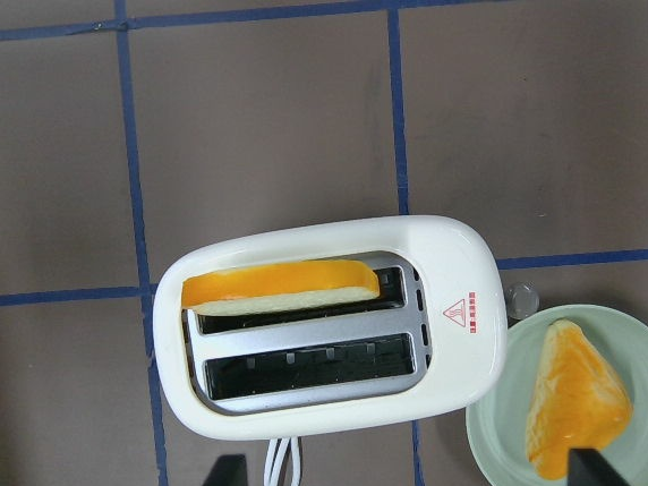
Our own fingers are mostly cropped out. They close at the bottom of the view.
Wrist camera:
Q1. Must the end effector translate rightward to align with the white two-slot toaster @ column 341, row 391?
A1. No.

Q2. Which horizontal and vertical shift centers the end effector on the small knob @ column 521, row 299? Use meters.
A2. right 0.089, up 0.022

Q3. How far is the white two-slot toaster @ column 341, row 391 beyond where the jaws currently end, along the gripper axis? Use meters.
A3. 0.162

Q4. Estimate the distance from the camera to the small knob @ column 521, row 299. Use meters.
A4. 0.344

